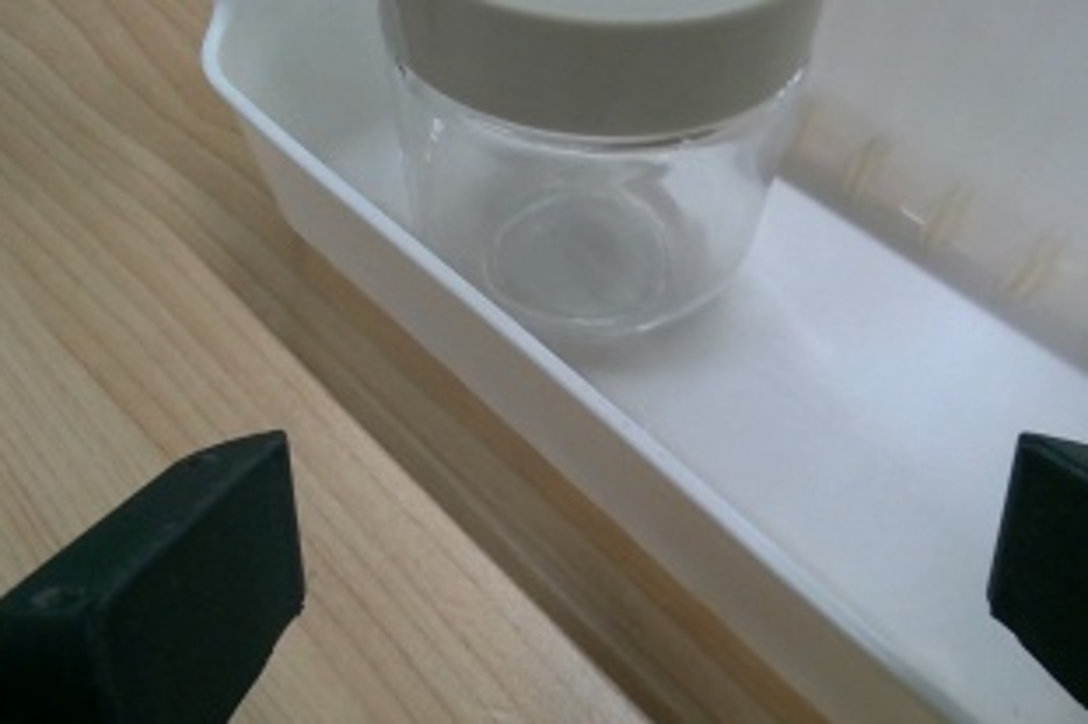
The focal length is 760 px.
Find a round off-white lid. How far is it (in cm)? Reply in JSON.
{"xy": [599, 68], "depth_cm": 11.0}
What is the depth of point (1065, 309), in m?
0.19
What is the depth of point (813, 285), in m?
0.20
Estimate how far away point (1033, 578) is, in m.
0.09
